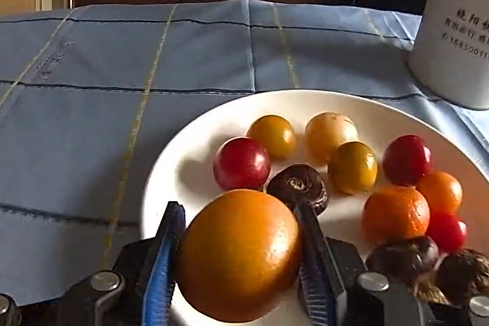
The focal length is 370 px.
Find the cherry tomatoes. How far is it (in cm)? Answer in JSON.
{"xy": [242, 163], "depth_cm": 24.0}
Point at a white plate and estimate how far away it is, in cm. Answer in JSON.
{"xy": [183, 159], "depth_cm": 25.5}
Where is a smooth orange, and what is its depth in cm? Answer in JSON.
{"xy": [240, 255], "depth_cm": 9.1}
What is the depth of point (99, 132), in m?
0.31
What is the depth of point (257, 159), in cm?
24.4
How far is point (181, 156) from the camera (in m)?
0.25
